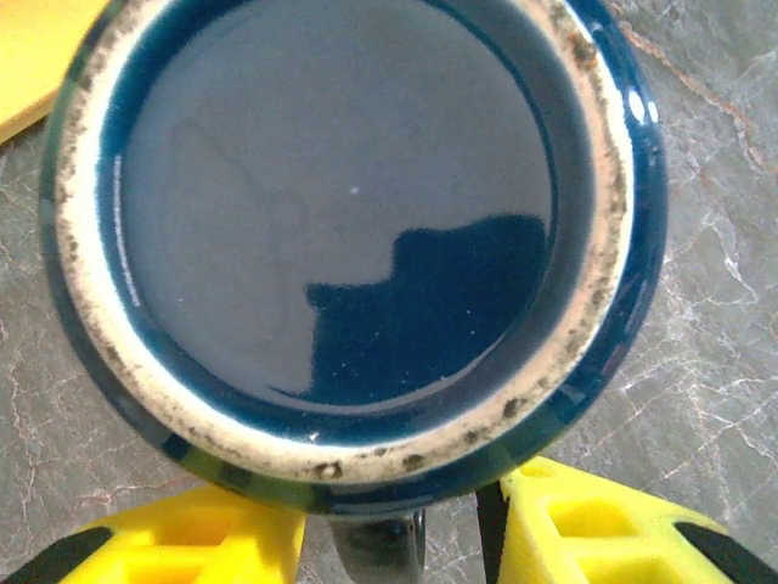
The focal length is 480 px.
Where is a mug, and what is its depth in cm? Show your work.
Location: (355, 231)
Edge pixels: (51, 290), (653, 290)
Apparent size = 653 - 51 = 602 px
Real size ≈ 7.5 cm
Depth = focal length * real size / apparent size = 480 * 7.5 / 602 = 6.0 cm
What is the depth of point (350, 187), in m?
0.06
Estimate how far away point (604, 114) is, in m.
0.05
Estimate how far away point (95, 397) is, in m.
0.15
